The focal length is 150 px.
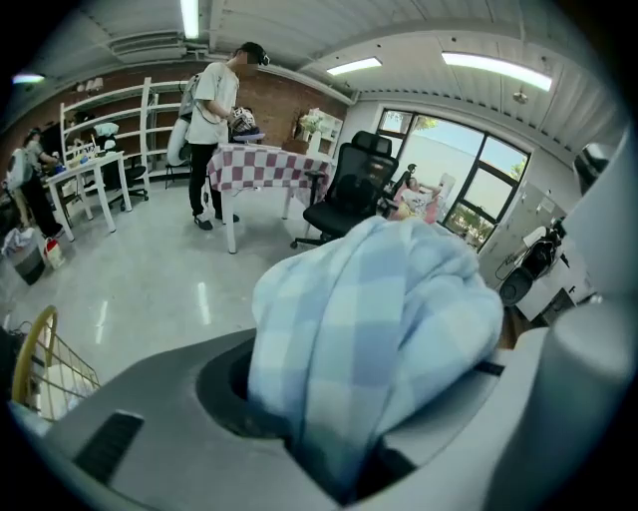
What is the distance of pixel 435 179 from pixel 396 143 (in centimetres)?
139.7

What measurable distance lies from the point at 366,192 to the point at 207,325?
153.0cm

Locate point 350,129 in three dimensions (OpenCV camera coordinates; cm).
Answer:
(101.5, -379.3, 380.7)

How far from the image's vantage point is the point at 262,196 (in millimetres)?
2348

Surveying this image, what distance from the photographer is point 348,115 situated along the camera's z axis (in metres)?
3.700

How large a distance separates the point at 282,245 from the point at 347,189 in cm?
81.0

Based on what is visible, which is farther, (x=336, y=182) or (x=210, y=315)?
(x=336, y=182)

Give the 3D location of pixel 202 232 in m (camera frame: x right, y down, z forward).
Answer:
(-1.162, -0.208, 1.307)

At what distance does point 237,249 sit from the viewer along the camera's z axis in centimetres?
125.6

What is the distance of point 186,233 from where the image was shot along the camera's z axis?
1229 millimetres

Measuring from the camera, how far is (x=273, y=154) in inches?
33.66

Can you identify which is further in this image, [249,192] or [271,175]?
[249,192]

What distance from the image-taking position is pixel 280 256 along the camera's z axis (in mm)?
1320

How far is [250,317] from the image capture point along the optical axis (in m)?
0.831

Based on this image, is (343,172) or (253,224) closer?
(343,172)

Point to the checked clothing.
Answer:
(379,309)

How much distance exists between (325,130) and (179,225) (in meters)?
4.478

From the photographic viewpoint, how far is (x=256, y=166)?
0.849 metres
